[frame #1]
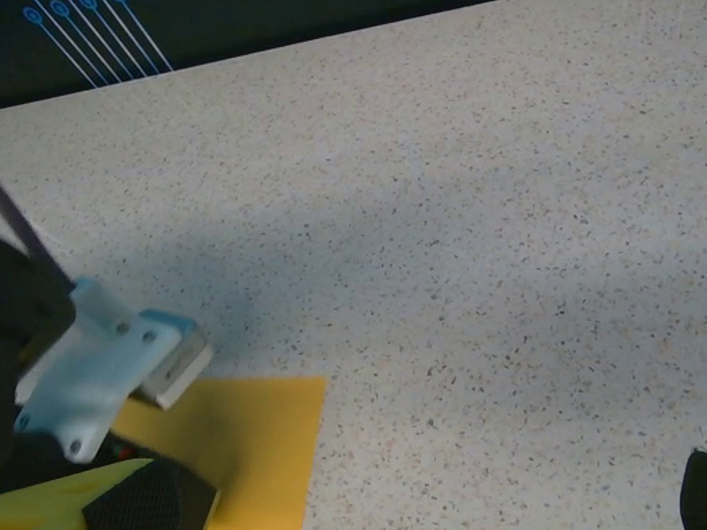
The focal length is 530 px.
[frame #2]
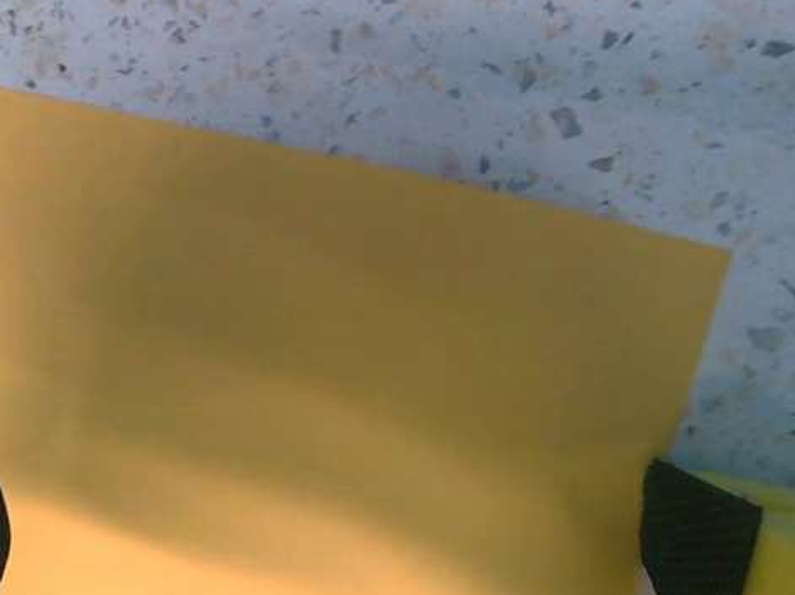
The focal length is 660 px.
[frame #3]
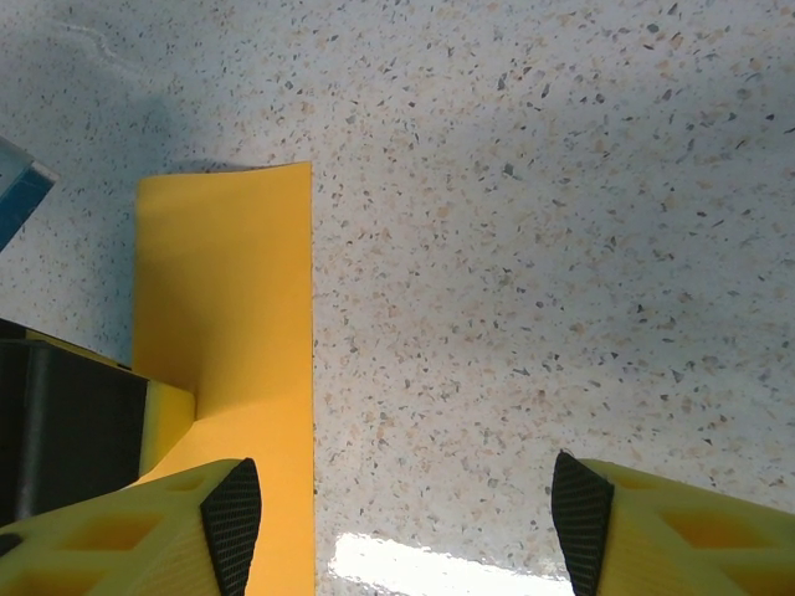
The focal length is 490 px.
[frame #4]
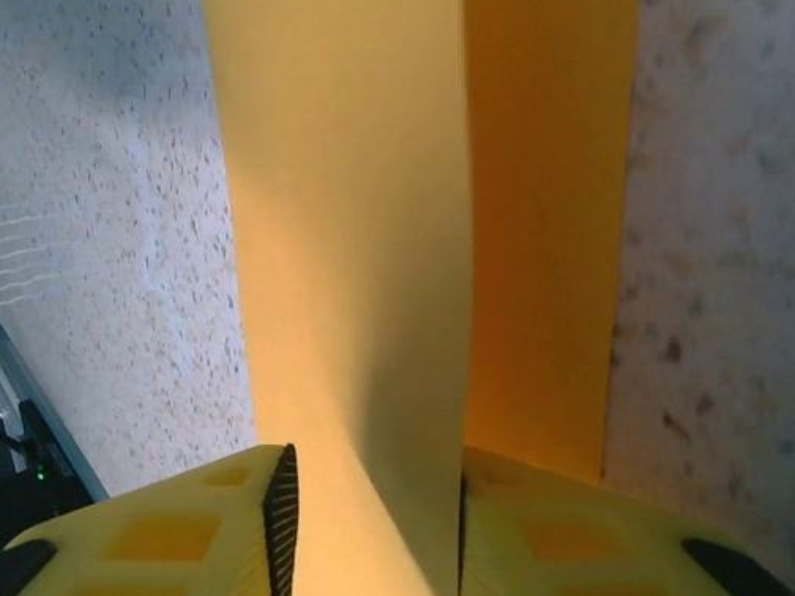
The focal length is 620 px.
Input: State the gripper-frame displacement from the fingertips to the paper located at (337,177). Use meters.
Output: 0.004 meters to the left, 0.033 meters up and 0.040 meters forward from the fingertips.
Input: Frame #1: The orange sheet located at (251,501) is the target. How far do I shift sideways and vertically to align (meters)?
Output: 0.103 meters to the left and 0.176 meters down, roughly.
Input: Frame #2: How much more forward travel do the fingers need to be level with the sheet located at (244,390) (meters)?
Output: Something like 0.017 meters.
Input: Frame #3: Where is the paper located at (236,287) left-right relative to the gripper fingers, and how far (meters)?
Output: Close to 0.076 meters to the left.
